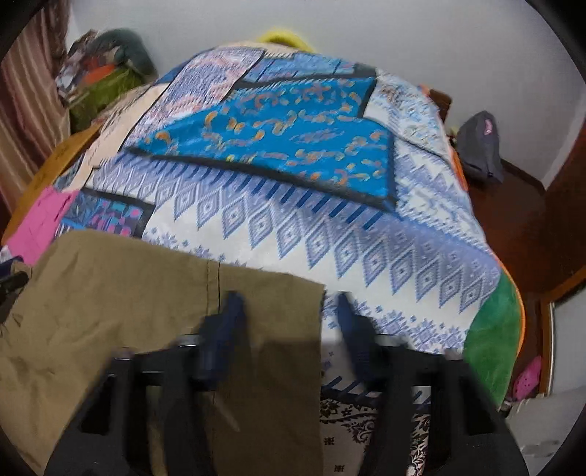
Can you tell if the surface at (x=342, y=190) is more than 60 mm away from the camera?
Yes
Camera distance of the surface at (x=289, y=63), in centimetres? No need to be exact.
The surface at (x=289, y=63) has a depth from the camera of 38 cm.
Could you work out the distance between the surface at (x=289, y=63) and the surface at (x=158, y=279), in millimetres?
Taking depth into account, the surface at (x=289, y=63) and the surface at (x=158, y=279) are 495 mm apart.
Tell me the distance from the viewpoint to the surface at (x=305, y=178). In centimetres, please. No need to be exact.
The z-distance from the camera to the surface at (x=305, y=178) is 15 cm.
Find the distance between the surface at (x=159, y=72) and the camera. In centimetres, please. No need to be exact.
Measured from the camera, the surface at (x=159, y=72) is 108 cm away.
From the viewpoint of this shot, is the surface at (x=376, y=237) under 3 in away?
No
